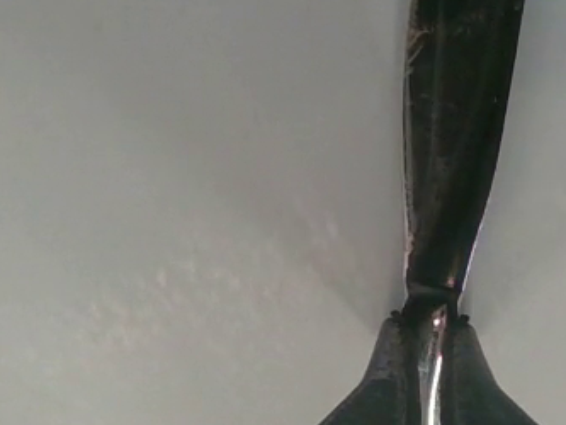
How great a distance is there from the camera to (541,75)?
0.111 metres

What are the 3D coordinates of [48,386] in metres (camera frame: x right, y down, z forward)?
(-0.051, 0.039, 0.176)

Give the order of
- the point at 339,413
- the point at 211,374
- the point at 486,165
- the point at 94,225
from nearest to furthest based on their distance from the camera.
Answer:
1. the point at 339,413
2. the point at 486,165
3. the point at 94,225
4. the point at 211,374

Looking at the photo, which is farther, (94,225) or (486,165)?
(94,225)

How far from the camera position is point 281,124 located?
124 millimetres

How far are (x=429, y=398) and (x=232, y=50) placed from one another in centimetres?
6.0

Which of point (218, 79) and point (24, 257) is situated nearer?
point (218, 79)

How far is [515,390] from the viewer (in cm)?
15.6

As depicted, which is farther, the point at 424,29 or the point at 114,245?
the point at 114,245

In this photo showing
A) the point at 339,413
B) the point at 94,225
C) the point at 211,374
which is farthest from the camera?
the point at 211,374

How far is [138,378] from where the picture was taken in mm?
170

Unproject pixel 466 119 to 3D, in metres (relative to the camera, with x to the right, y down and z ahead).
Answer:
(0.029, -0.015, 0.113)

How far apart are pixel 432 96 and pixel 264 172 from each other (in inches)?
1.32

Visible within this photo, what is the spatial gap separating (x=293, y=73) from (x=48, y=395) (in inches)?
4.02

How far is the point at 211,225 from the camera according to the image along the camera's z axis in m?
0.140

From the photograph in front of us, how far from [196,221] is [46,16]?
0.136 ft

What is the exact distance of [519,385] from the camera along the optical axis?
155 mm

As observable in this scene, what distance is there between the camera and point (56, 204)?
14.2 cm

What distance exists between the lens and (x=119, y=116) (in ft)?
0.420

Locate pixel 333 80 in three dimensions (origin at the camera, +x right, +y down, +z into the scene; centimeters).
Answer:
(0.8, -2.1, 11.8)

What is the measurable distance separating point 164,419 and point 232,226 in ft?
0.206

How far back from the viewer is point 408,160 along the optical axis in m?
0.121
